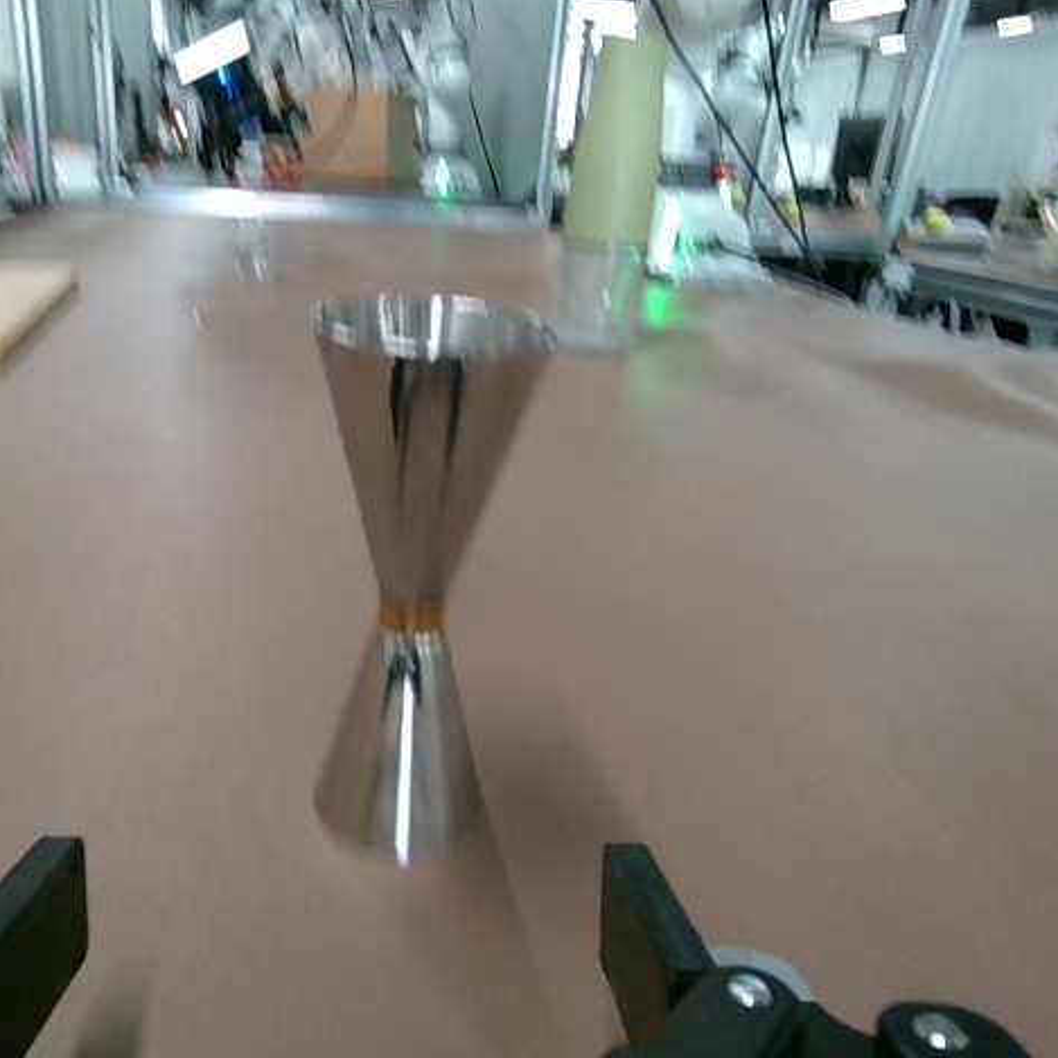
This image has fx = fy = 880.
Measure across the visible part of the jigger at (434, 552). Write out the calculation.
Actual size ≈ 12.1 cm
Endpoints: (434, 296), (434, 849)
Size in the image = 849 - 296 = 553 px
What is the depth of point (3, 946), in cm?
11.9
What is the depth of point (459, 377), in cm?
15.1
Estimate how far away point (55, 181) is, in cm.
175.9
